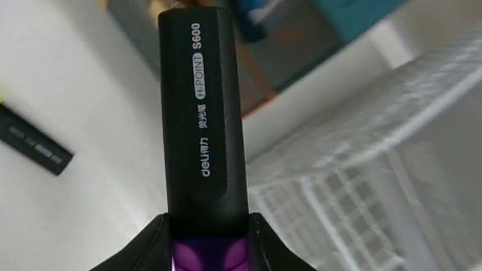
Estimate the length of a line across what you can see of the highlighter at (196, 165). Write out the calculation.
Actual span ≈ 2.6 cm
Opposite edges: (165, 168), (243, 163)
Span in the image = √((243 − 165)² + (168 − 163)²) = 78 px
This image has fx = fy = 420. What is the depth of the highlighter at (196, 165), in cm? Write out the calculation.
Depth = focal length × actual span ÷ span in the image = 420 × 2.6 ÷ 78 = 14.0 cm
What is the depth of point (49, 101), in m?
0.364
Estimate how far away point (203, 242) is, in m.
0.134
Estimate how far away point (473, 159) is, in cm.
22.4
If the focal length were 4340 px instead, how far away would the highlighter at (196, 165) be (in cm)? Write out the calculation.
Depth = focal length × actual span ÷ span in the image = 4340 × 2.6 ÷ 78 = 144.7 cm
